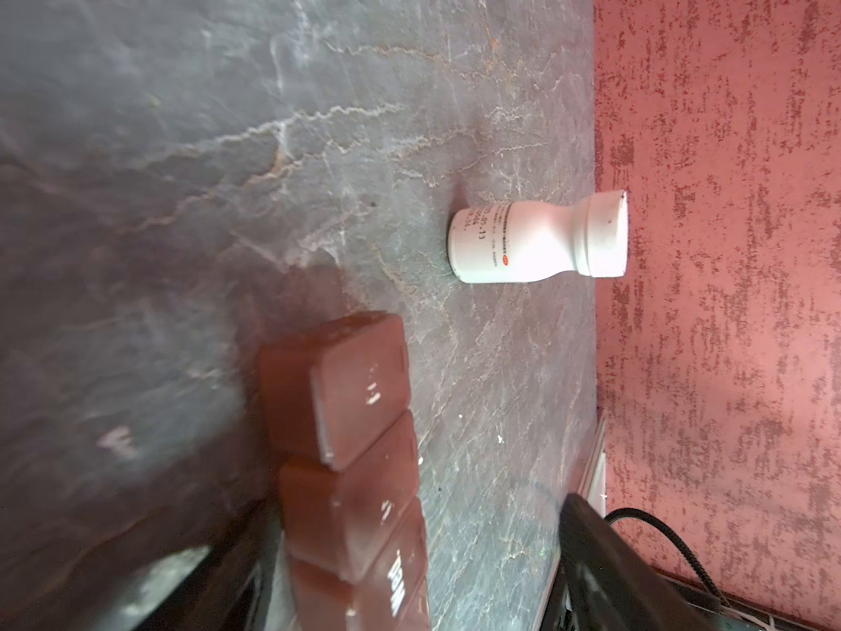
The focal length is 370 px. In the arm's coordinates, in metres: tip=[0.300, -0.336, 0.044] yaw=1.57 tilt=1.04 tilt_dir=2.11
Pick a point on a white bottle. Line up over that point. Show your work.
White bottle: at (526, 240)
Going straight down, the gripper lands at: (386, 508)
Gap right in the picture ≈ 0.074 m
Gap up in the picture ≈ 0.077 m
Picture right, in the arm's axes = (cos(yaw), sin(yaw)) = (cos(1.57), sin(1.57)) = (0.001, 1.000)
Picture up, in the arm's axes = (-sin(yaw), cos(yaw)) = (-1.000, 0.001)
Move = gap right × picture right + gap up × picture up = 0.074 × (0.001, 1.000) + 0.077 × (-1.000, 0.001) = (-0.077, 0.074) m
Target = tip + move = (0.300, -0.336) + (-0.077, 0.074) = (0.223, -0.262) m
Distance to move = √((-0.077)² + 0.074²) = 0.107 m
Lined up before the move (within 0.02 m)? 0.107 ≥ 0.02, so no
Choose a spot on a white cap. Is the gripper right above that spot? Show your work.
White cap: at (605, 217)
Going straight down, the gripper lands at: (386, 508)
Gap right in the picture ≈ 0.075 m
Gap up in the picture ≈ 0.082 m
Picture right, in the arm's axes = (cos(yaw), sin(yaw)) = (cos(1.57), sin(1.57)) = (0.001, 1.000)
Picture up, in the arm's axes = (-sin(yaw), cos(yaw)) = (-1.000, 0.001)
Move = gap right × picture right + gap up × picture up = 0.075 × (0.001, 1.000) + 0.082 × (-1.000, 0.001) = (-0.082, 0.075) m
Target = tip + move = (0.300, -0.336) + (-0.082, 0.075) = (0.218, -0.261) m
Distance to move = √((-0.082)² + 0.075²) = 0.111 m
Lined up (within 0.02 m)? 0.111 ≥ 0.02, so no
